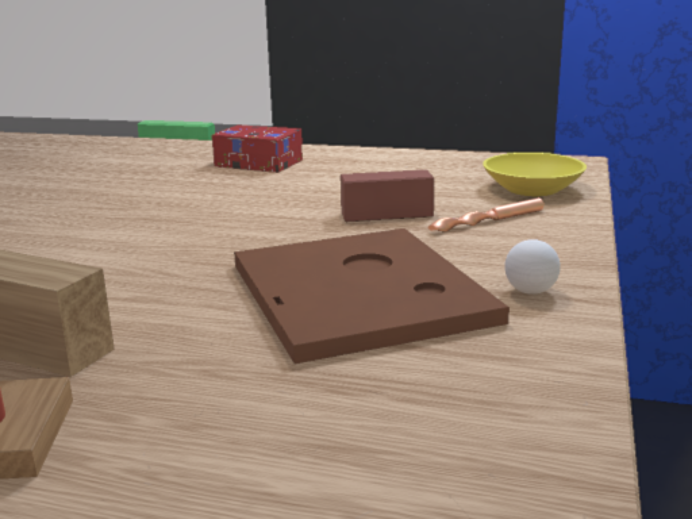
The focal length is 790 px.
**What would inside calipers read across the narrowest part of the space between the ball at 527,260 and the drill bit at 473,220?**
120 millimetres.

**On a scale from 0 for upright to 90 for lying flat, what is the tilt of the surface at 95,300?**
0°.

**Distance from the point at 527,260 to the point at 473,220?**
169 millimetres.

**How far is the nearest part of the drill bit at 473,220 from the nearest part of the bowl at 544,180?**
23 millimetres.

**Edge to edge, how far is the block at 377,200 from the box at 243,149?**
173 millimetres.

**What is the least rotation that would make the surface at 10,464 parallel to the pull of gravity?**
0°.

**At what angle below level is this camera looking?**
21°.

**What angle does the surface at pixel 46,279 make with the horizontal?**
0°.

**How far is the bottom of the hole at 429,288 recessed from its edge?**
5 millimetres.

